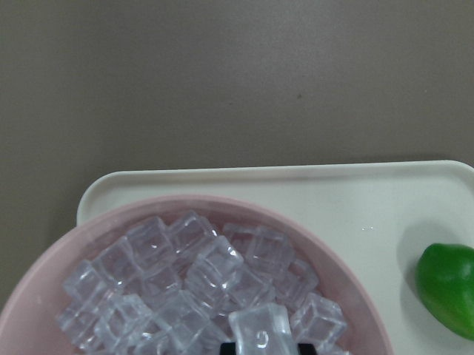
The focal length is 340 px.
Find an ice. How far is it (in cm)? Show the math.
Position in the image: (261, 328)
Opposite edges: (236, 339), (289, 327)
Size in pixels = √((289 − 236)² + (339 − 327)²) = 54 px
Actual size ≈ 2.5 cm
Depth = focal length × actual size ÷ size in pixels = 340 × 2.5 ÷ 54 = 15.7 cm
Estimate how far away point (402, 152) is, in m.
0.267
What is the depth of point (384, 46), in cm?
27.4
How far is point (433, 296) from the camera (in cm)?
22.3
